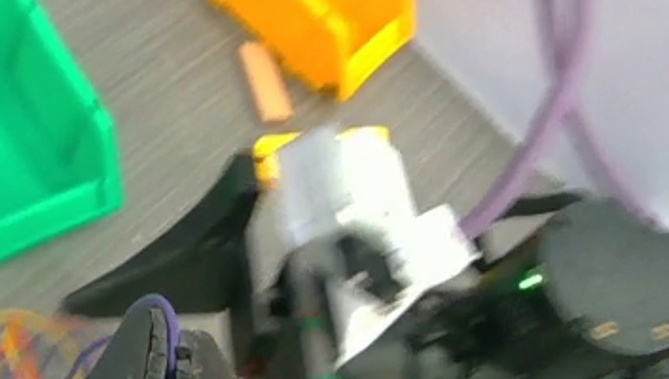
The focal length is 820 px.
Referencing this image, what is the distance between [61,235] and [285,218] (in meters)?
0.35

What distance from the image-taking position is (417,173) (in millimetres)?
759

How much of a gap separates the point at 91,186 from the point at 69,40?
16.6 cm

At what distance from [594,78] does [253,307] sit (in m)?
0.58

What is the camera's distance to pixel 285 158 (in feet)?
0.91

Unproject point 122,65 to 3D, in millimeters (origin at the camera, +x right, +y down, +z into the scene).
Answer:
(-174, -102, 659)

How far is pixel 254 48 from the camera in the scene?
0.72 metres

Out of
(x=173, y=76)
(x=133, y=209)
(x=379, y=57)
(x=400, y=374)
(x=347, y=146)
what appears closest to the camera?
(x=347, y=146)

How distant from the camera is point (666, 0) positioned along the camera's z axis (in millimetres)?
753

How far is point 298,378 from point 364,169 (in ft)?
0.26

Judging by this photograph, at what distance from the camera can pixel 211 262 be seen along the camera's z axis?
35.1 cm

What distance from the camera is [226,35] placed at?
2.390 ft

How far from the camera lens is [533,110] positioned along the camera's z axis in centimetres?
87.8

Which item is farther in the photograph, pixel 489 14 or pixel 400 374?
pixel 489 14

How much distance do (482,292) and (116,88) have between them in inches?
16.52

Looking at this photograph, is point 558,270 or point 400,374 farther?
point 400,374

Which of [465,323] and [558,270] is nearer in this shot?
[558,270]

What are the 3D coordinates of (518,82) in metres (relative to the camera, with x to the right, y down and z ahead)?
(0.179, -0.106, 0.871)

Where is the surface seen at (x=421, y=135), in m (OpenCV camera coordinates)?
(0.076, -0.049, 0.783)

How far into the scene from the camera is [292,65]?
2.399 feet

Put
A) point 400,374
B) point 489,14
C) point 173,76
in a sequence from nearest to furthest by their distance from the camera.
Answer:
point 400,374 → point 173,76 → point 489,14

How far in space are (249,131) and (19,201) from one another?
8.19 inches

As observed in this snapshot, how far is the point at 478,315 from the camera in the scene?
316mm
